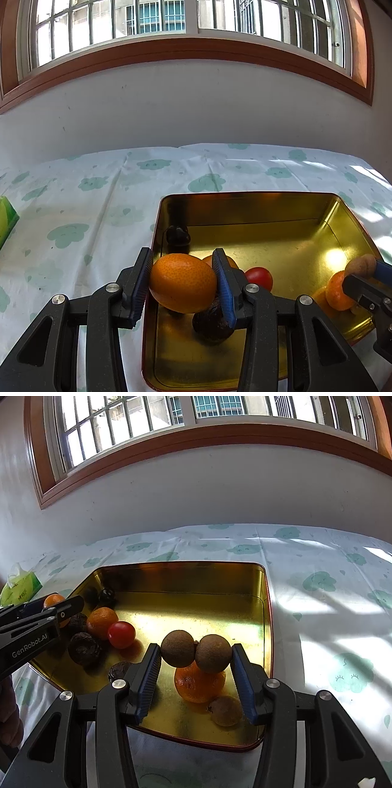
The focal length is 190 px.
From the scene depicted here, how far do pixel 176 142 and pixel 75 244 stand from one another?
429 mm

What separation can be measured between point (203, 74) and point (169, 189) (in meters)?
0.37

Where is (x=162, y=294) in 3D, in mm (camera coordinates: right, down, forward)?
(-18, 54, 90)

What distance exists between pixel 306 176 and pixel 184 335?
0.35 metres

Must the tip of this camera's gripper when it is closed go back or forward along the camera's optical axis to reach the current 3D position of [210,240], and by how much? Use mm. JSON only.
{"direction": "forward", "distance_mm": 79}

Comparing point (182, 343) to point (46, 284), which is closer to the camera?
point (182, 343)

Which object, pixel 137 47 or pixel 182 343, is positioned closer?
pixel 182 343

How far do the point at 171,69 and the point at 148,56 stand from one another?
7.6 cm

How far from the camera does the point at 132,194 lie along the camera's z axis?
0.28 m

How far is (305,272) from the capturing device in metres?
0.17

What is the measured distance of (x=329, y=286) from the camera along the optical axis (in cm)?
13.1

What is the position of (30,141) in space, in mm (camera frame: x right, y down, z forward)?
(-609, -217, 460)

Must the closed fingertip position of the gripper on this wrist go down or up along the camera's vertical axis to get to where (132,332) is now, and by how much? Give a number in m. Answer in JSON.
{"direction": "down", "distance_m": 0.075}

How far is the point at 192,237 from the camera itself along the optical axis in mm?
209

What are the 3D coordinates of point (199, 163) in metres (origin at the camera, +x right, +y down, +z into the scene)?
(0.008, -0.064, 0.356)

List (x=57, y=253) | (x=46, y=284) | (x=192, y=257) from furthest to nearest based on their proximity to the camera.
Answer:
(x=57, y=253)
(x=46, y=284)
(x=192, y=257)

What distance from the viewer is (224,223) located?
0.22m

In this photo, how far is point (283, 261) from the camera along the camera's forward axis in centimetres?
18.2

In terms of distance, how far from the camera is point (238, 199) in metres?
0.20

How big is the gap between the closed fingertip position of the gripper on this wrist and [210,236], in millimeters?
87

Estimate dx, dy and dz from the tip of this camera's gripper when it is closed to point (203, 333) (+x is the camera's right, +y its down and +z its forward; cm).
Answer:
(1.7, 5.6, -2.3)

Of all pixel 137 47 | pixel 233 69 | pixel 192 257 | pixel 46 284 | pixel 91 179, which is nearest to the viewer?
pixel 192 257

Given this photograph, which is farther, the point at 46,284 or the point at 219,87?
the point at 219,87

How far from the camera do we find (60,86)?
387 millimetres

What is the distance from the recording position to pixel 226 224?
0.22 metres

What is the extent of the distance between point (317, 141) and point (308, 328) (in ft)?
2.33

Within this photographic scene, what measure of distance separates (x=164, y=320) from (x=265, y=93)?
1.936ft
